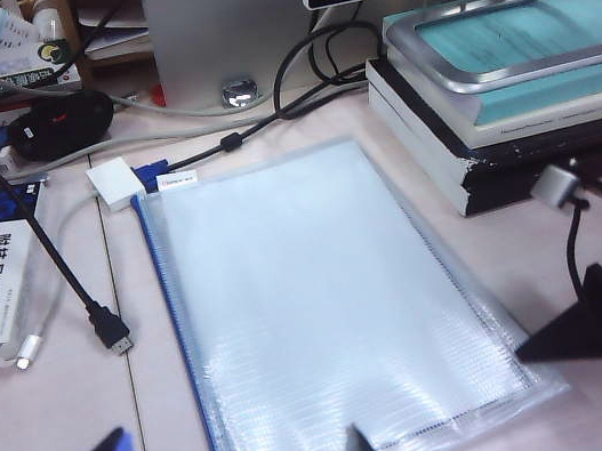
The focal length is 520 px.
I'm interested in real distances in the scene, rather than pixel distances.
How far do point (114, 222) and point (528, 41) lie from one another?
44.1 cm

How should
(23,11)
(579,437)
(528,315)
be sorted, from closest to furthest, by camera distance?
(579,437) → (528,315) → (23,11)

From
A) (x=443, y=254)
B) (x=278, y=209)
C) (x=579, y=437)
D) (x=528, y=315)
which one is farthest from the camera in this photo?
(x=278, y=209)

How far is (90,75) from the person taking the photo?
23.87 inches

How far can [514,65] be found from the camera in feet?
1.59

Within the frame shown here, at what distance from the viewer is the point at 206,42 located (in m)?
0.57

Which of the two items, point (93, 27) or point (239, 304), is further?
point (93, 27)

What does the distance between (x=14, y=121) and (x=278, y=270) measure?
1.096 ft

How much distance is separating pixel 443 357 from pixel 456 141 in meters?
0.21

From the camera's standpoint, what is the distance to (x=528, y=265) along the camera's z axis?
0.46 meters

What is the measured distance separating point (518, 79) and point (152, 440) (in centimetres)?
42.3

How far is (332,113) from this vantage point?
24.27 inches

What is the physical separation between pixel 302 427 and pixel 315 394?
2.6 cm

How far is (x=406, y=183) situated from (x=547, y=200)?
178mm

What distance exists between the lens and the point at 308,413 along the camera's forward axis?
14.29 inches

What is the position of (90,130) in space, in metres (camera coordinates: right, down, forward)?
(-0.227, -0.102, 0.558)

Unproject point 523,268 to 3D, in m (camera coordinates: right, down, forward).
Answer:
(0.191, 0.037, 0.452)

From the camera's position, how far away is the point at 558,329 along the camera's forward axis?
0.34 metres

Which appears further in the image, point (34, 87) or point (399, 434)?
point (34, 87)

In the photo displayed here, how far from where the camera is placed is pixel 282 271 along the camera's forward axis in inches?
17.76

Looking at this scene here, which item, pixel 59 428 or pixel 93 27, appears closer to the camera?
pixel 59 428

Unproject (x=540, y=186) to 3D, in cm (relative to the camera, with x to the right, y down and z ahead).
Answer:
(16.7, -2.7, 37.0)

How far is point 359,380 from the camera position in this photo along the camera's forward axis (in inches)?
14.95
